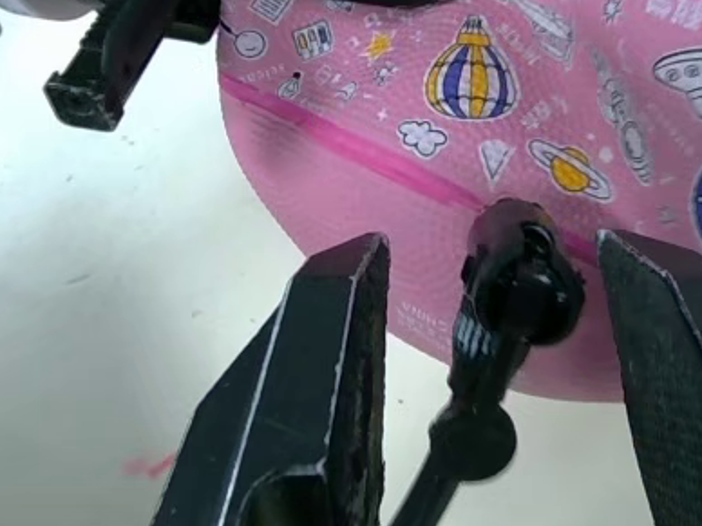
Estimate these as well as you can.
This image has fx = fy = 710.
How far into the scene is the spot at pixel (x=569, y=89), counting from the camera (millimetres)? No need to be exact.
Looks like 144 millimetres.
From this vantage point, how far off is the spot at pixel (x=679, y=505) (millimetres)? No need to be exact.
Roughly 71 millimetres from the viewpoint.
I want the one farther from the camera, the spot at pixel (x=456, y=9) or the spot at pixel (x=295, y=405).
The spot at pixel (x=456, y=9) lies farther out.
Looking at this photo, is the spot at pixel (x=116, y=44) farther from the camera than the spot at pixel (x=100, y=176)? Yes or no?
no
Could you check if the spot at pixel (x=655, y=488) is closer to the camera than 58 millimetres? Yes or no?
no
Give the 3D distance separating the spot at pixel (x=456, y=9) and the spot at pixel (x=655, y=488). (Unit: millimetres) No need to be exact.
They're about 116 millimetres apart.
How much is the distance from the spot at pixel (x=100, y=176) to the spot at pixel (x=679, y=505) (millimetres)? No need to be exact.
Close to 324 millimetres.
